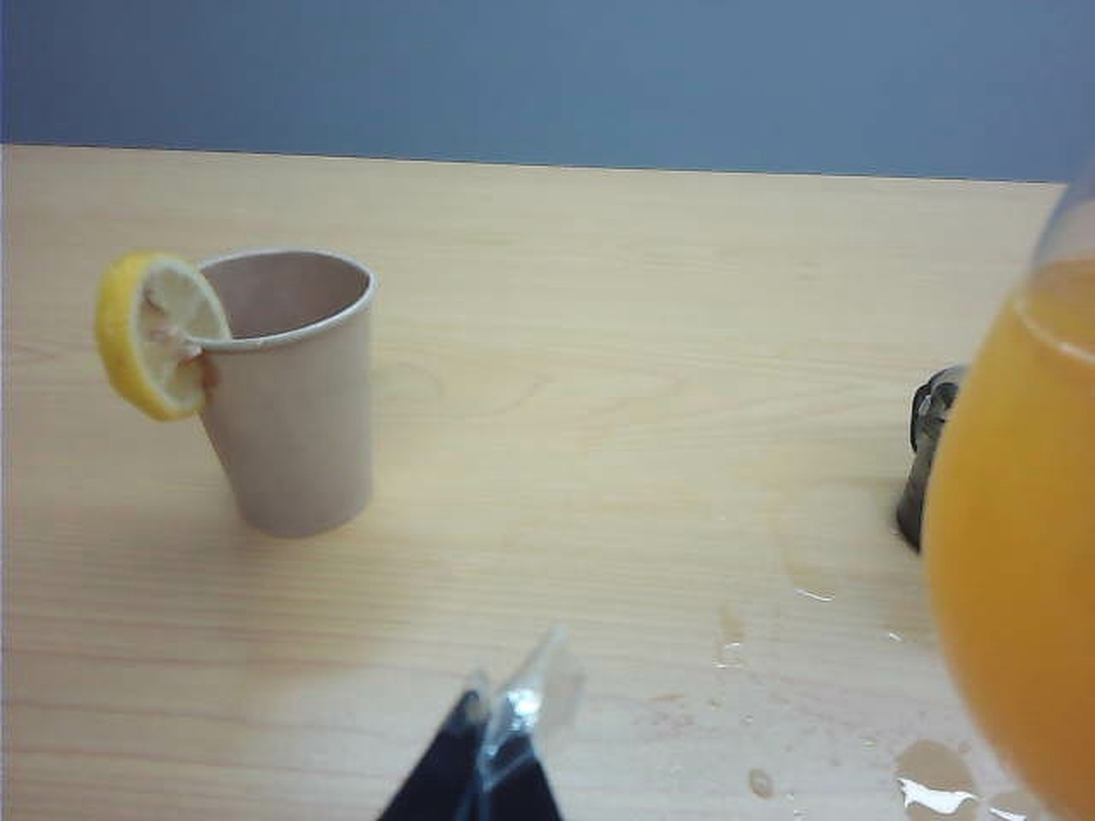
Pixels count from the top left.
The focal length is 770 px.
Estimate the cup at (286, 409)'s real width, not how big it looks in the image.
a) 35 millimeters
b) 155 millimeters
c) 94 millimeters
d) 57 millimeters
d) 57 millimeters
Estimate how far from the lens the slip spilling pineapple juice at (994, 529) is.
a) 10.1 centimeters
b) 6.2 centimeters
a) 10.1 centimeters
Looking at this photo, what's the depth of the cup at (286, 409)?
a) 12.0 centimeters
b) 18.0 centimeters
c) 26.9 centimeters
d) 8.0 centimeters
c) 26.9 centimeters
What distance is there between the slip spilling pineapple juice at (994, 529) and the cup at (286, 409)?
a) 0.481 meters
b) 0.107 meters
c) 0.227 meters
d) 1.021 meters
c) 0.227 meters
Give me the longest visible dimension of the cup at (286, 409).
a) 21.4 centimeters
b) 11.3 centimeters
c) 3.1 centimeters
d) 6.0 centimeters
b) 11.3 centimeters
